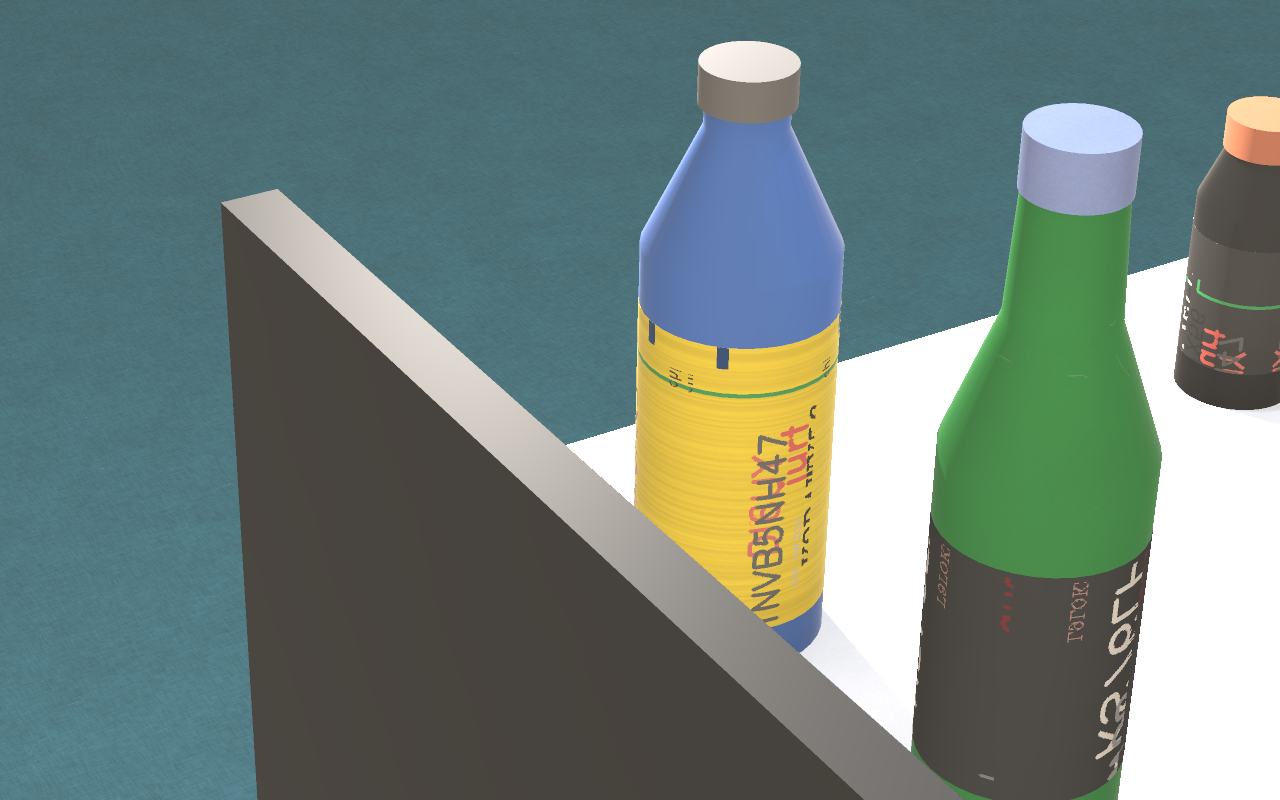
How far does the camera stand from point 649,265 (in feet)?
2.832

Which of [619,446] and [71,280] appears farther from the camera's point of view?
[71,280]

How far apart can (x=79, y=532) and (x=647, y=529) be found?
191.0cm

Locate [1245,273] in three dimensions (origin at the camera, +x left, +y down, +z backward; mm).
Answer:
(-217, -45, -1035)

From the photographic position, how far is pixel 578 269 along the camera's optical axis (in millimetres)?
3056

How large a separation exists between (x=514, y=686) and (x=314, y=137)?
8.378 feet

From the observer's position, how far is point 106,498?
265.2cm

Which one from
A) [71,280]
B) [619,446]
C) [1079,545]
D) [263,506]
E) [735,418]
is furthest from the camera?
[71,280]

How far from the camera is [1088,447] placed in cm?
74.5

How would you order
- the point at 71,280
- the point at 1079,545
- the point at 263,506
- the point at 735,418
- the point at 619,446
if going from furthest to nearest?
the point at 71,280 → the point at 619,446 → the point at 263,506 → the point at 735,418 → the point at 1079,545

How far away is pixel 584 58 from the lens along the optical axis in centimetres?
353.1

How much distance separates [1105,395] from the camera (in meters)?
0.744

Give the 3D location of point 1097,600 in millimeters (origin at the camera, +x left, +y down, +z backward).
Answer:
(-121, 53, -765)

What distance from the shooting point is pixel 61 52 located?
11.540 ft

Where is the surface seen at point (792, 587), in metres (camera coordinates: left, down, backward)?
(-0.048, 0.059, -0.908)

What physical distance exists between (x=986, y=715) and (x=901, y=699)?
0.394 ft

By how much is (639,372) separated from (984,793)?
0.579 feet

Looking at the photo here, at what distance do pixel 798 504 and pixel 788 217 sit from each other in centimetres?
9.7

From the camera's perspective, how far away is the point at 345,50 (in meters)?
3.538

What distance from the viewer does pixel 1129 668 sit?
79.1 centimetres

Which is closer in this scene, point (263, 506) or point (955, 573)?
point (955, 573)

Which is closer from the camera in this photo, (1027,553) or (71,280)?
(1027,553)

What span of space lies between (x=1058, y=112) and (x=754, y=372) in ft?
0.527
